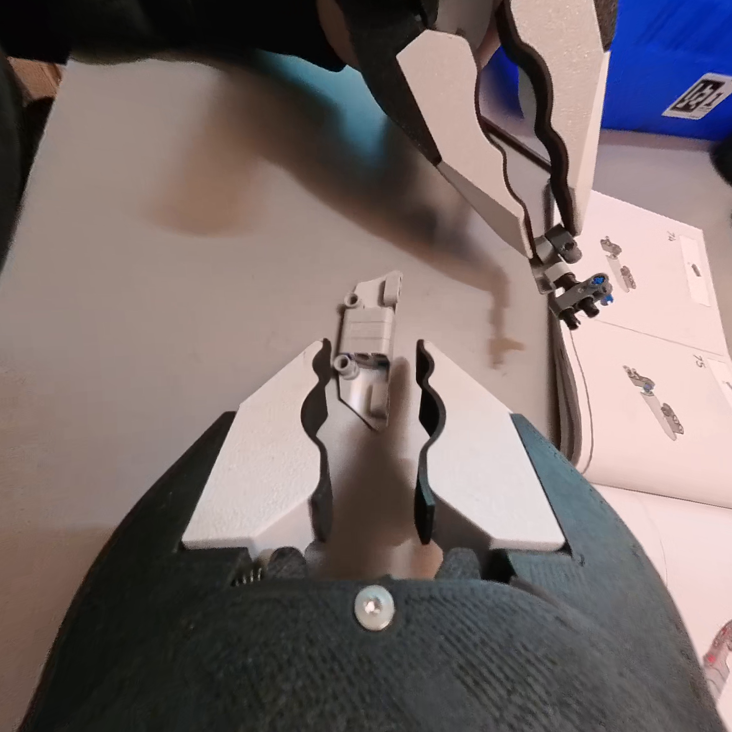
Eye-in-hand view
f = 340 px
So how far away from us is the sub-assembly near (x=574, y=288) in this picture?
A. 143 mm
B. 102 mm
A.
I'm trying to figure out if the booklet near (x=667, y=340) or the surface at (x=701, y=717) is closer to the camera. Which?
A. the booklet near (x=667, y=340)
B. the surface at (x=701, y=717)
B.
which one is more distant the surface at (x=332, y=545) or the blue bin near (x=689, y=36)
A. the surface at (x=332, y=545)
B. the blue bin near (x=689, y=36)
B.
